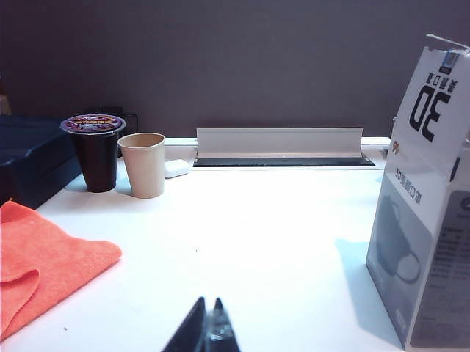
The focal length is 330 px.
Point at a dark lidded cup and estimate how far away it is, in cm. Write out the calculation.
Position in the image: (93, 150)
Endpoints: (92, 114), (92, 192)
Apparent size = 192 - 114 = 78 px
True size ~ 13.3 cm
Distance = focal length * true size / apparent size = 330 * 13.3 / 78 = 56.3 cm
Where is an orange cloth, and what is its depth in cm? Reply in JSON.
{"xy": [44, 257], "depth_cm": 40.1}
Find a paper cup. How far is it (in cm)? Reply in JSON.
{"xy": [144, 164], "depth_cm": 51.8}
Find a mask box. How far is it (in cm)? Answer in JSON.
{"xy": [429, 213], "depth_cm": 25.1}
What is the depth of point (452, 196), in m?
0.229
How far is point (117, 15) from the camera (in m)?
0.664
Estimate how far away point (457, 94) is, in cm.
23.2
